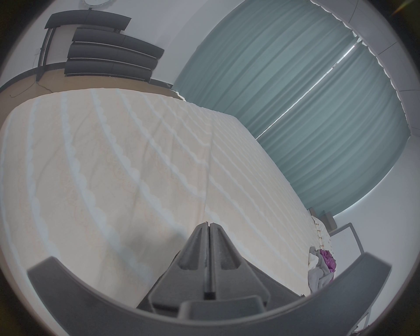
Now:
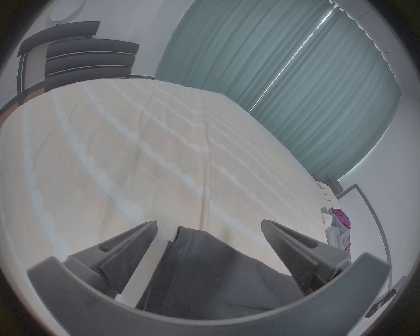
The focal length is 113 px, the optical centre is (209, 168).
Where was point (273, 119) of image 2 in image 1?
[279, 149]
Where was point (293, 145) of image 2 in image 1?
[295, 177]
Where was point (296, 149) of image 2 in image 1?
[296, 182]
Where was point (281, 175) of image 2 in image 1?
[274, 216]
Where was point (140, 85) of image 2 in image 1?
[152, 104]
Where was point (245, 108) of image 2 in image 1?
[254, 134]
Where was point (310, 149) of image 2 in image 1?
[311, 183]
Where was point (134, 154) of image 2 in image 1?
[133, 197]
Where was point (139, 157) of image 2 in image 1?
[137, 200]
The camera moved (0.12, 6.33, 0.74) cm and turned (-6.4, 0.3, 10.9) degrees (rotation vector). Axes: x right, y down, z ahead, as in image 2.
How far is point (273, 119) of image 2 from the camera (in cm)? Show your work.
In image 1: (279, 149)
Lens distortion: too large to triangulate
Depth ~ 122.9 cm
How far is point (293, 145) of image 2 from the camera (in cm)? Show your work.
In image 1: (295, 177)
Lens distortion: too large to triangulate
Depth ~ 127.8 cm
